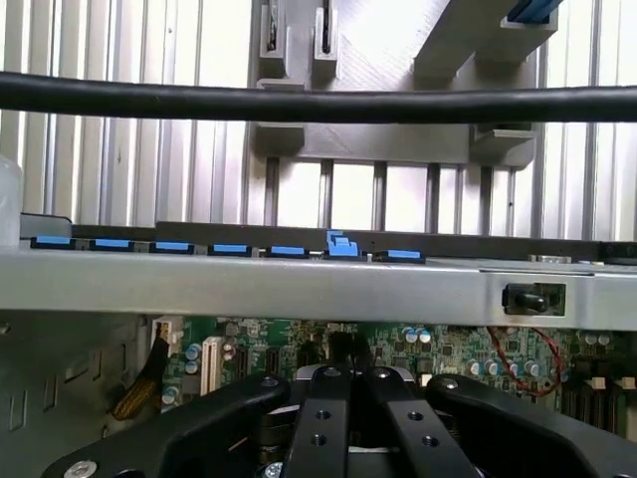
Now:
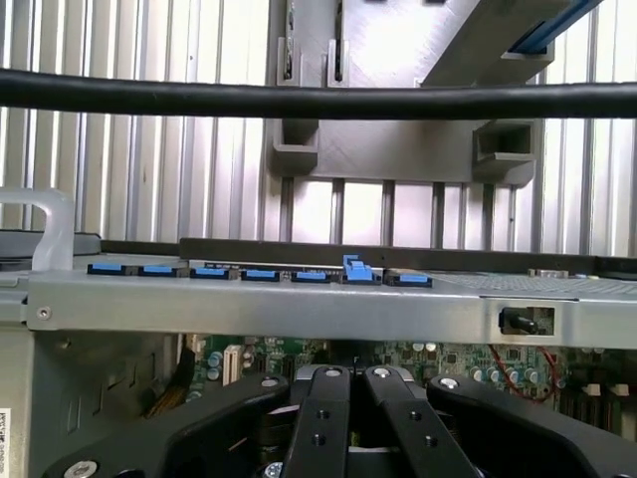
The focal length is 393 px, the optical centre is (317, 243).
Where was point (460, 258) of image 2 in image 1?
[456, 243]
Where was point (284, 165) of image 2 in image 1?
[269, 145]
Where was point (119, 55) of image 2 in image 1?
[91, 28]
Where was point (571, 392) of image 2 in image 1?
[574, 386]
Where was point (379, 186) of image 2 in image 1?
[370, 168]
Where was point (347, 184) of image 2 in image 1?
[336, 166]
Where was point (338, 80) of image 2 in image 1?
[326, 51]
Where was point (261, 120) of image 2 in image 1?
hidden
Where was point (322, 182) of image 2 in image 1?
[310, 163]
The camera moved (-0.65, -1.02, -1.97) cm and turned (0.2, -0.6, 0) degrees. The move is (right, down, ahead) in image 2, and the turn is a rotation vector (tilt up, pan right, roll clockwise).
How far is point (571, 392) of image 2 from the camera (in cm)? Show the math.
Match in image 1: (574, 386)
Lens distortion: small
Without the rotation = (574, 386) rotated by (-0.2, 0.6, 0) degrees = (580, 389)
Parallax in x = 580 - 571 = 9 px, too small to triangulate
Depth by eye ≈ 29.5 cm
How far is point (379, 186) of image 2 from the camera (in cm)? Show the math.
Match in image 1: (370, 168)
Lens distortion: small
Without the rotation = (370, 168) rotated by (-0.2, 0.6, 0) degrees = (374, 169)
Parallax in y = 169 - 186 = -17 px
Pixels from centre = 169 - 243 = -74 px
Depth = (focal length × move down - pixels from centre × move ahead) / parallax = (393 × (-1.02) - (-74) × (-1.97)) / (-17) = (-400.86 - 145.78) / (-17) = -546.64 / (-17) = 32.2 cm
